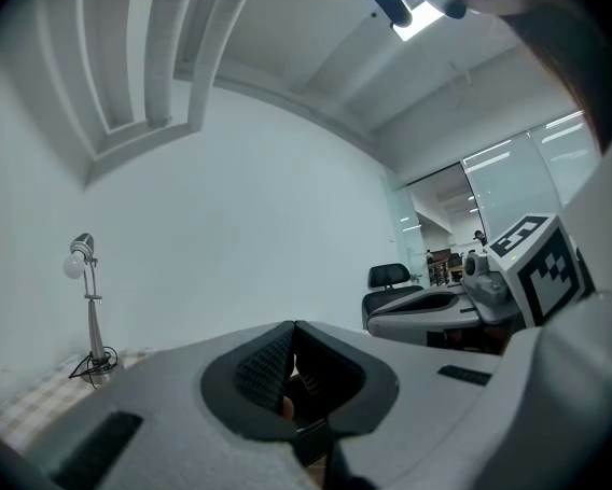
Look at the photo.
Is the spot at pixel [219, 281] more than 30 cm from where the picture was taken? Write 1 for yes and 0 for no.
1
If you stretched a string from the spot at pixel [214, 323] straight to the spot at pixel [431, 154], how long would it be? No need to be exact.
My estimate is 308 cm.
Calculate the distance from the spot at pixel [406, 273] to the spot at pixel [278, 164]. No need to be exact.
approx 129 cm
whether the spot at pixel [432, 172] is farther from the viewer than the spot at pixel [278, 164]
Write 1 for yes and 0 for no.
1
